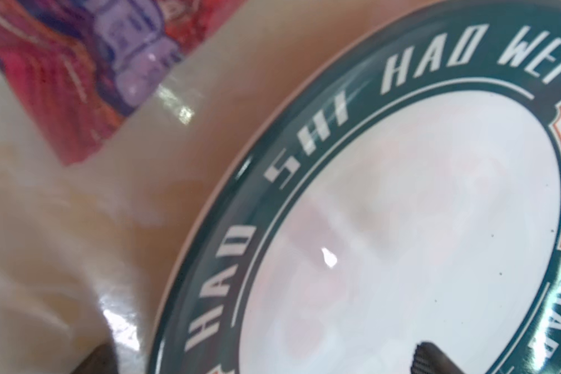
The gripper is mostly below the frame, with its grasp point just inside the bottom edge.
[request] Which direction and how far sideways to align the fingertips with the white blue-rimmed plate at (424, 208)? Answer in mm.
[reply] Best guess: 51 millimeters right.
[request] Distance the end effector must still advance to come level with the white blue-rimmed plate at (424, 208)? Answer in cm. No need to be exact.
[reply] Roughly 3 centimeters.
